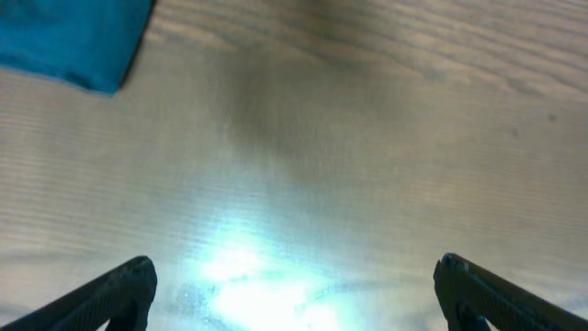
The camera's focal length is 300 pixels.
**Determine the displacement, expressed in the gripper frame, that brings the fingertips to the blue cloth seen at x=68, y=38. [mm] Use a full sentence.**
To land the fingertips on the blue cloth seen at x=68, y=38, translate the gripper 151 mm left, 62 mm up and 142 mm forward.

